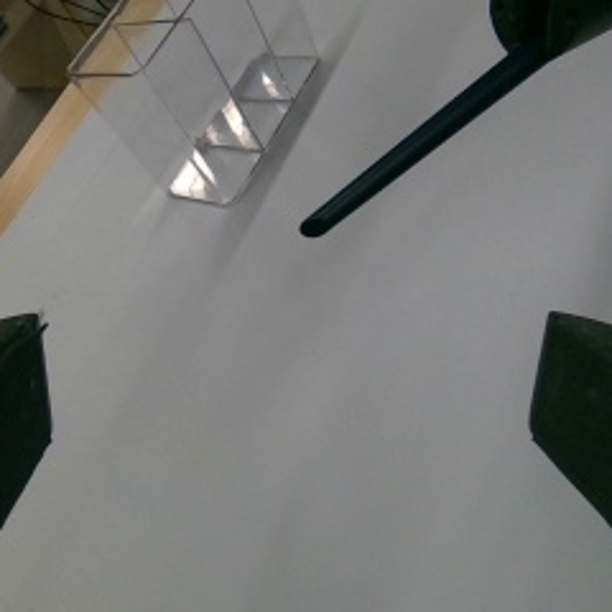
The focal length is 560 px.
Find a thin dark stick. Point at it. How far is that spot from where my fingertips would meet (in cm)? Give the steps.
Where the fingertips would meet: pixel (280, 342), depth ≈ 11.4 cm
Thin dark stick: pixel (526, 57), depth ≈ 12.8 cm
Forward = object depth - fingertip depth = 12.8 - 11.4 = 1.4 cm
Right of the fingertips ≈ 5.9 cm
Down from the fingertips ≈ -6.6 cm
Straight-line distance = √(forward² + right² + down²) = √(1.4² + 5.9² + (-6.6)²) = 9.0 cm
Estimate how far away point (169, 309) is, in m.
0.31
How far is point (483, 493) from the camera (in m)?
0.20
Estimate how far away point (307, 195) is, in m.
0.31
